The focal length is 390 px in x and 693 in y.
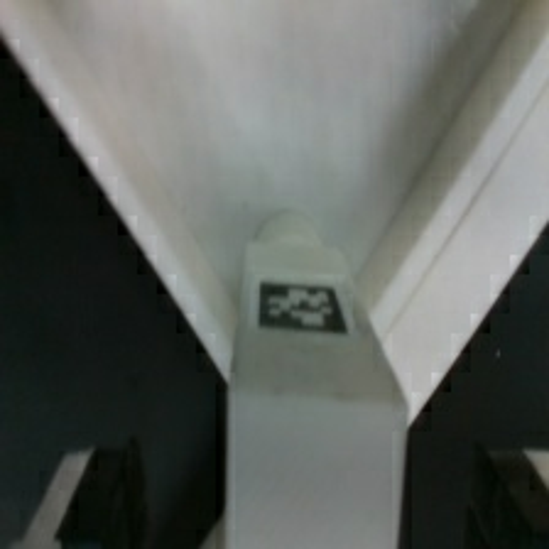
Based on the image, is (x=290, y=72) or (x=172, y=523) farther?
(x=172, y=523)

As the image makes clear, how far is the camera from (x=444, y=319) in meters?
0.13

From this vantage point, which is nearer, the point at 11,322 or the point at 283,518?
the point at 283,518

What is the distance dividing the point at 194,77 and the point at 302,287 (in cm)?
7.0

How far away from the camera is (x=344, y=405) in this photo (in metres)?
0.07

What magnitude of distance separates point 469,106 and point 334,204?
0.05 meters

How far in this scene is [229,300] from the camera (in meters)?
0.16

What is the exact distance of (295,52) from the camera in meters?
0.14

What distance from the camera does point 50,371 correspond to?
0.533ft

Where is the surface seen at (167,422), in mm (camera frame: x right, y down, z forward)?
(-48, 37, 167)

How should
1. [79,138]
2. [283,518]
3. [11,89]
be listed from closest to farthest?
[283,518]
[79,138]
[11,89]

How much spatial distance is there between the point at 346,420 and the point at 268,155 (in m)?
0.09

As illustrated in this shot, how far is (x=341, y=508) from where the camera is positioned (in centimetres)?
7.3

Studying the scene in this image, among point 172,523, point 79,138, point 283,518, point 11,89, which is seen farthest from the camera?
point 172,523

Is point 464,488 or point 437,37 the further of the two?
point 464,488

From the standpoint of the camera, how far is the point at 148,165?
15.0 cm

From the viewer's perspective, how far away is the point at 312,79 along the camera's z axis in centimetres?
14.7

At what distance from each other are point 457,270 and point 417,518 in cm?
7.9

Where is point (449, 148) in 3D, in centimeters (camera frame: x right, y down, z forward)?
(6.1, -2.5, 13.9)

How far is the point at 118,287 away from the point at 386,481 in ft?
0.40

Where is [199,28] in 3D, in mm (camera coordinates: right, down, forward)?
(-29, -50, 143)

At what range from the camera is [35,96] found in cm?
14.6

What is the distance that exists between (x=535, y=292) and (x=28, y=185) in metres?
0.21
